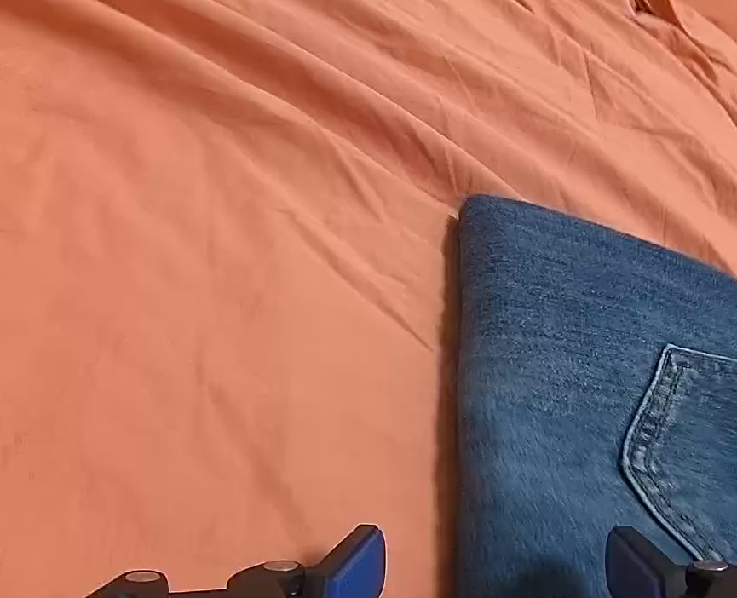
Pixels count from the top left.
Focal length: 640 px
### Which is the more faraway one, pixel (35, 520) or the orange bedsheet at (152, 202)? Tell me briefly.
The orange bedsheet at (152, 202), by depth.

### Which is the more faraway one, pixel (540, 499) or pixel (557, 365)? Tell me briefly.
Pixel (557, 365), by depth.

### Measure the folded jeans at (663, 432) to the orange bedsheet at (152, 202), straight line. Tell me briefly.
approx 21 cm

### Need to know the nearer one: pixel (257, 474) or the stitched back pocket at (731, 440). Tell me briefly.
That would be pixel (257, 474).

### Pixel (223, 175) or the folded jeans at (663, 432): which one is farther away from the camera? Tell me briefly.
That would be pixel (223, 175).

